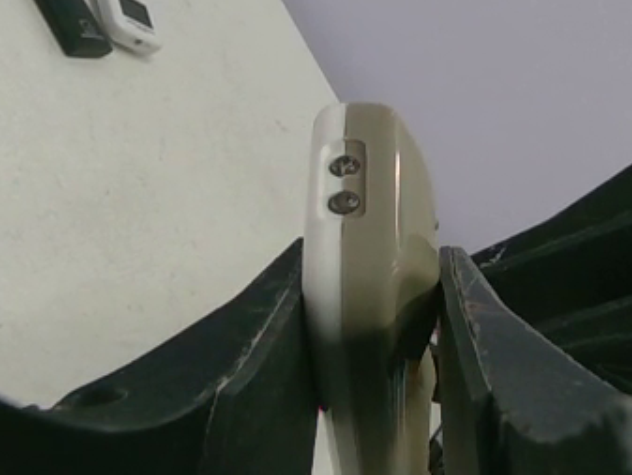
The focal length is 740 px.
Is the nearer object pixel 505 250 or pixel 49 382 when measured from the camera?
pixel 505 250

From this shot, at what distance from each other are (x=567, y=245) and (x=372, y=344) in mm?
83

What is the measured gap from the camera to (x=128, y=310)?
0.434 m

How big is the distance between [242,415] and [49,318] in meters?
0.334

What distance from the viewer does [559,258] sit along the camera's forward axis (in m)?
0.179

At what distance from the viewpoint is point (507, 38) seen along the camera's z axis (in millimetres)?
817

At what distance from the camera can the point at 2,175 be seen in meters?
0.408

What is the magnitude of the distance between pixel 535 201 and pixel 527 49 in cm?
17.5

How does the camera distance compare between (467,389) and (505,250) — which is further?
(505,250)

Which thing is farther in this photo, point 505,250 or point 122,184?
point 122,184

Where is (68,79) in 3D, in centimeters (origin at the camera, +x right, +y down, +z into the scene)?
(-15.8, -10.2, 48.9)

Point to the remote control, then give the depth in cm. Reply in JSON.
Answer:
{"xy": [366, 222], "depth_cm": 11.6}

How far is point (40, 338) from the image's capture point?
1.237ft

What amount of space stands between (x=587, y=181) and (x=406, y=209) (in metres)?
0.740

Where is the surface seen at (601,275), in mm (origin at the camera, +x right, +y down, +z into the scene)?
(74, 10, 185)

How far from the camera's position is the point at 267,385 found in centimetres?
9.1

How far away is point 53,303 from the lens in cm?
39.4

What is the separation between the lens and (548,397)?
0.074 meters
